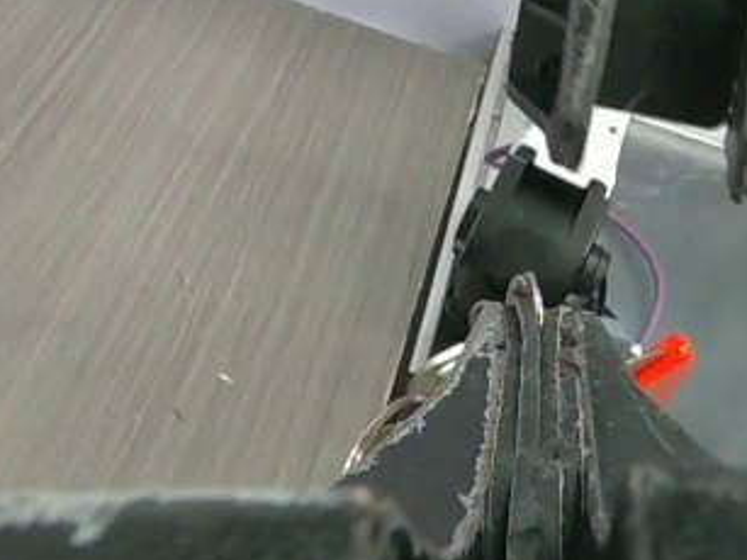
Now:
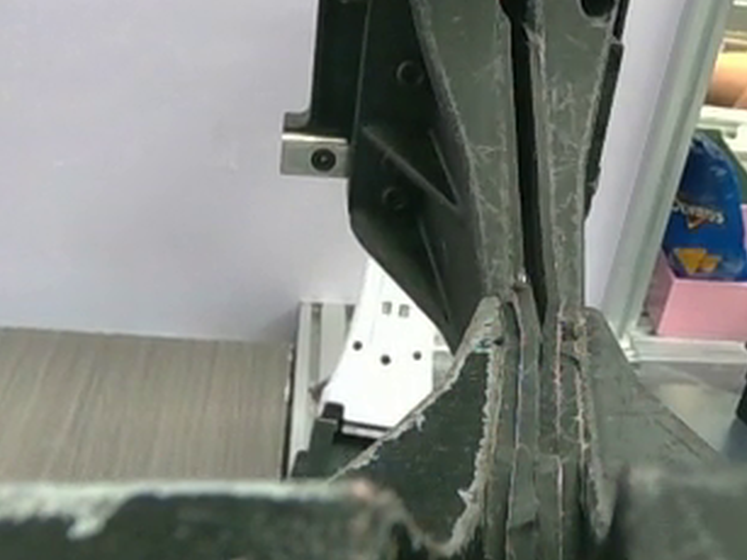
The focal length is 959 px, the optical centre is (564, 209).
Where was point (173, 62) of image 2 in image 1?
out of view
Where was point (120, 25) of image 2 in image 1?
out of view
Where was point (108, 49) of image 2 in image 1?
out of view
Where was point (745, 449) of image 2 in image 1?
out of view
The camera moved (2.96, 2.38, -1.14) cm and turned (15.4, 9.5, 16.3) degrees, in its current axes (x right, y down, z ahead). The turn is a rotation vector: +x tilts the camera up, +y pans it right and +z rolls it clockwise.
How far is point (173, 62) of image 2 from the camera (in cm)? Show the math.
Match in image 1: out of view, so can't triangulate
Depth by eye ≈ 72.6 cm
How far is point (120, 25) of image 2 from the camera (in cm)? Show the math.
Match in image 1: out of view, so can't triangulate
Depth by eye ≈ 70.5 cm
